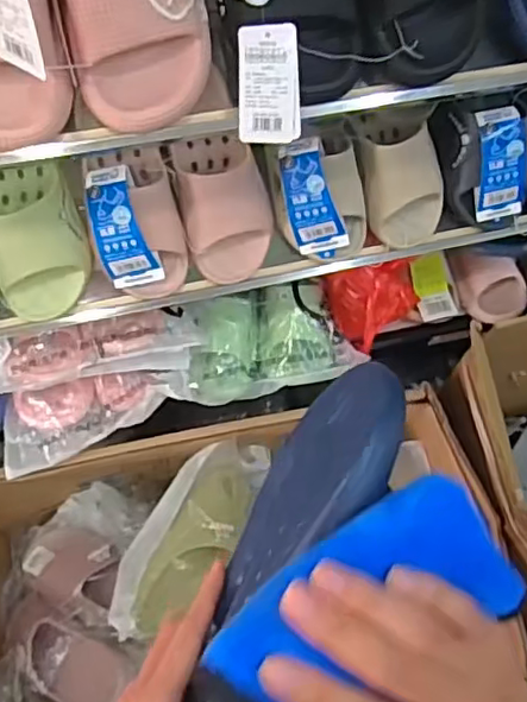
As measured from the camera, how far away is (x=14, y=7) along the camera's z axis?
418 mm

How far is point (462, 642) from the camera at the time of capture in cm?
32.2

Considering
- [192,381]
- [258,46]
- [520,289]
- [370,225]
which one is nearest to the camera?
[258,46]

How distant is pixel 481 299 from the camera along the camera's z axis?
106.3 centimetres

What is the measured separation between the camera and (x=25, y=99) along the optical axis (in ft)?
1.747

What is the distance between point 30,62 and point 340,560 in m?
0.369

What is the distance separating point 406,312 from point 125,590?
0.539 m

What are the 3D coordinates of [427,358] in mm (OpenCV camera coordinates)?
(320, 12, 1355)

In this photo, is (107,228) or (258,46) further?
(107,228)

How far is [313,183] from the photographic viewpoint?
752mm

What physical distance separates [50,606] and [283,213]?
0.679 m

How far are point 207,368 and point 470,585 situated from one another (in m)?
0.665

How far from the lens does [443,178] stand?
2.721 feet

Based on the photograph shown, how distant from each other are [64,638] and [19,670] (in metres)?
0.067

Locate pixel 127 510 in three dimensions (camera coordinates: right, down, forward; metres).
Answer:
(-0.207, 0.241, 1.079)

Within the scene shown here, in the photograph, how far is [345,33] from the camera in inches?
22.46

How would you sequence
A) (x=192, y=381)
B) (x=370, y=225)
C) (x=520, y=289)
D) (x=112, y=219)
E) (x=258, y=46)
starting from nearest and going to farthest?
(x=258, y=46)
(x=112, y=219)
(x=370, y=225)
(x=192, y=381)
(x=520, y=289)

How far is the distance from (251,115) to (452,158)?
13.57 inches

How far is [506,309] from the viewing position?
1065 mm

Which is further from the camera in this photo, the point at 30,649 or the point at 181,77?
the point at 30,649

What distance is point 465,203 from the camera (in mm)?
838

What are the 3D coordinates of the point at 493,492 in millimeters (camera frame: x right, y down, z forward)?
(304, 186, 932)
